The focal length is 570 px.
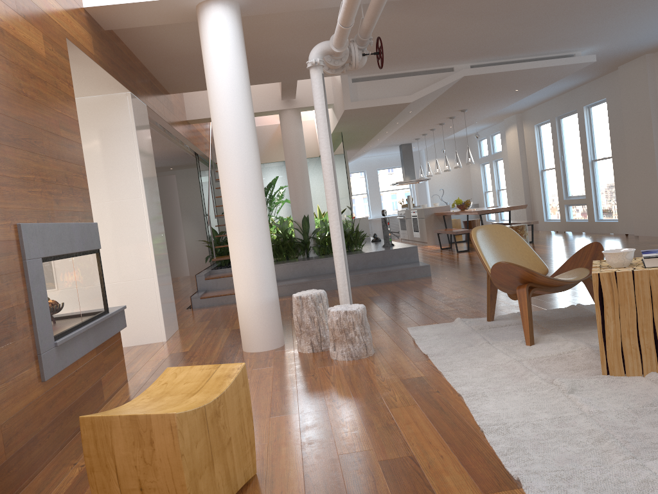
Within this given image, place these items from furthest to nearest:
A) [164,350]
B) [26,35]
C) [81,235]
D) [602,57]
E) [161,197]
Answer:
[161,197], [602,57], [164,350], [81,235], [26,35]

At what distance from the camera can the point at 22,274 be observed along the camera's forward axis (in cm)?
258

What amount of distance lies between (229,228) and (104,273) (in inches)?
62.4

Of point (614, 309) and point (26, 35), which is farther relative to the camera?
point (26, 35)

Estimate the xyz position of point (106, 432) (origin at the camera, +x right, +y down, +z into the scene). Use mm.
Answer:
(-688, 574, 1766)

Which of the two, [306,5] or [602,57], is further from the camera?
[602,57]

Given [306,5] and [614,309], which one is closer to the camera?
[614,309]

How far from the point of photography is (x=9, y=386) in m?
2.34

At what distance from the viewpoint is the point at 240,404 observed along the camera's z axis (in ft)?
7.00

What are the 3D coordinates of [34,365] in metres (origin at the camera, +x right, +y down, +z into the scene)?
(-1.33, 0.53, 2.58)

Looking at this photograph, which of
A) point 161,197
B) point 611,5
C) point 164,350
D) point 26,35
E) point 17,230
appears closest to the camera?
point 17,230

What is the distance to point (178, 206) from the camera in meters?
12.7

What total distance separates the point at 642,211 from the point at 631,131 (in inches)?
49.7

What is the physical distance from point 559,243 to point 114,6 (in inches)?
308

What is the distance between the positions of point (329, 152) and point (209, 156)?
5.89 meters

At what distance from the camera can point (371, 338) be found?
3.81m

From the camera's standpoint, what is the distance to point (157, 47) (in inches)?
209

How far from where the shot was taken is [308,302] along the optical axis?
13.3ft

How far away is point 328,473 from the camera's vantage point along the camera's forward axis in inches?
84.2

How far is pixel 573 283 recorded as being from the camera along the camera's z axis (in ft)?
12.4

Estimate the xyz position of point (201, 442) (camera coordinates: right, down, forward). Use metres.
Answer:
(-0.41, 0.63, 1.83)

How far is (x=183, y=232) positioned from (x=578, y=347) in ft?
35.0

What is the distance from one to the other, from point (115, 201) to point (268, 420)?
3.12 metres
